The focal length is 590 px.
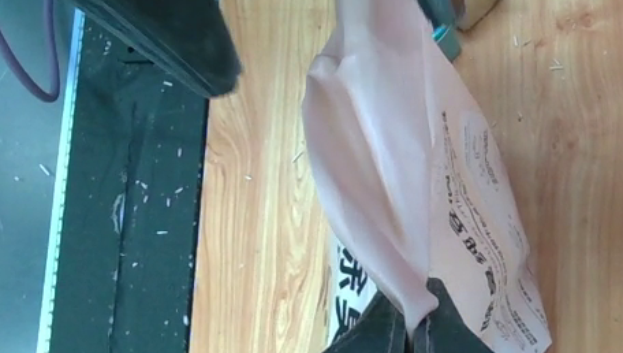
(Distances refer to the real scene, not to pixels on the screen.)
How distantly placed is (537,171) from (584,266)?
0.073m

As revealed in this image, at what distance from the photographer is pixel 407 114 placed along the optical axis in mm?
129

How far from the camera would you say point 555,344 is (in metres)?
0.369

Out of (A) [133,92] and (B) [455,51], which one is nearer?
(B) [455,51]

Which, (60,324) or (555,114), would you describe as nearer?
(555,114)

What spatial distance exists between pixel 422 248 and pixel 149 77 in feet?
1.413

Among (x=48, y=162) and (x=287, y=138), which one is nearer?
(x=287, y=138)

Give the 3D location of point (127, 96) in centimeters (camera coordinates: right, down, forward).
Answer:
(-14.6, -6.4, 51.5)

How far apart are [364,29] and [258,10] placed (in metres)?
0.386

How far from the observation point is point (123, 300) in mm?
484

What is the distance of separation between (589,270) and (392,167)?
1.015ft

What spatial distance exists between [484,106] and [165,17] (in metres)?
0.327

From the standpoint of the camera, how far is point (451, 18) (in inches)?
4.42

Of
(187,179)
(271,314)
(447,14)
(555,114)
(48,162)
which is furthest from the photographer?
(48,162)

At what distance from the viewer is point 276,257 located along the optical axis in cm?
45.1

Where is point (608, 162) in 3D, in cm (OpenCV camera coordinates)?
(20.5, -1.1, 38.0)

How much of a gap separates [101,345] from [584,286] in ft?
1.206

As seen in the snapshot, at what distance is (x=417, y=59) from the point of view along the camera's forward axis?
0.450 feet

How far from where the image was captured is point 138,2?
0.125m

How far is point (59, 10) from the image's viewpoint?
1.816 ft

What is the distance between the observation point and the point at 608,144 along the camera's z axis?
38.2 centimetres

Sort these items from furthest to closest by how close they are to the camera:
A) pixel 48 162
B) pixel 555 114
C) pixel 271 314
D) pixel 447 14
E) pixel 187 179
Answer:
pixel 48 162 → pixel 187 179 → pixel 271 314 → pixel 555 114 → pixel 447 14

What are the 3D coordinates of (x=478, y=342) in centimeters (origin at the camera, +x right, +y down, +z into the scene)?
(2.8, 2.8, 9.4)
